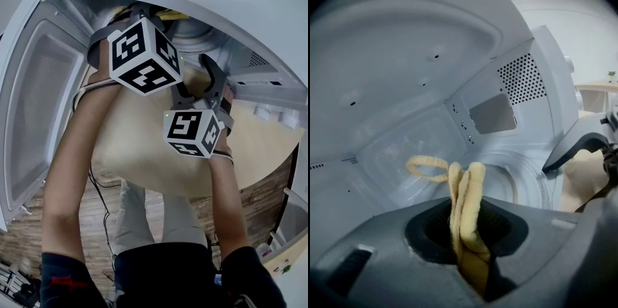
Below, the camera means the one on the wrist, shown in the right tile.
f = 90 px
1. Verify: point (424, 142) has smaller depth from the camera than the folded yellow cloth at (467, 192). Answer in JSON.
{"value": false}
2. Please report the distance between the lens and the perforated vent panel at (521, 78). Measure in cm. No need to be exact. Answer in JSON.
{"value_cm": 9}
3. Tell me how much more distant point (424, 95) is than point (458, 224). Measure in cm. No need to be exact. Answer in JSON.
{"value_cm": 8}
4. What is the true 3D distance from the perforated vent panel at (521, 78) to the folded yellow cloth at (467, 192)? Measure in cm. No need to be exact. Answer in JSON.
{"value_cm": 17}
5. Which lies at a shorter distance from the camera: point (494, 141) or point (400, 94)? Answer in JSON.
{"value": "point (400, 94)"}
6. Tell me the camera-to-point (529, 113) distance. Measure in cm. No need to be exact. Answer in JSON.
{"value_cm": 12}
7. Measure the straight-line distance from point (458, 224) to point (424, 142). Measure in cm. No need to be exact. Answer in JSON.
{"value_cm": 22}
